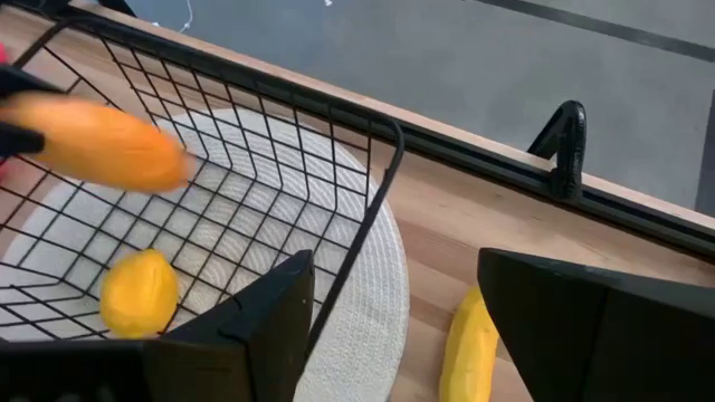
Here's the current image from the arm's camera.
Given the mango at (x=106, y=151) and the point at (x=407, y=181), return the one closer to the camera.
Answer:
The mango at (x=106, y=151).
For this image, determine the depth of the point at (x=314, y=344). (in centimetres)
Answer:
17.2 cm.
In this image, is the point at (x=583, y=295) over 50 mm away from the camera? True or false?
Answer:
True.
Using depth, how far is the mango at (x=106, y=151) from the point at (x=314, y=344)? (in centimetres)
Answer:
17.7 cm.
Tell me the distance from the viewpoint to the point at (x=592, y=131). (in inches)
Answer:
54.4 in.
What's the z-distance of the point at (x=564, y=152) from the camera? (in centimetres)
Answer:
31.5 cm.
